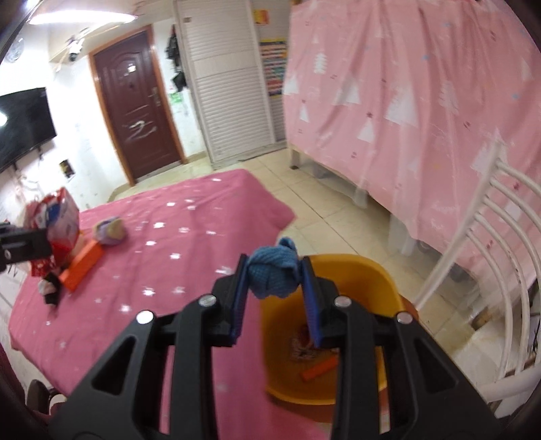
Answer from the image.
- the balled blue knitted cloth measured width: 2.6 cm
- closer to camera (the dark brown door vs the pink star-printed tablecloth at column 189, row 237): the pink star-printed tablecloth
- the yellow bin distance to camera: 32.1 cm
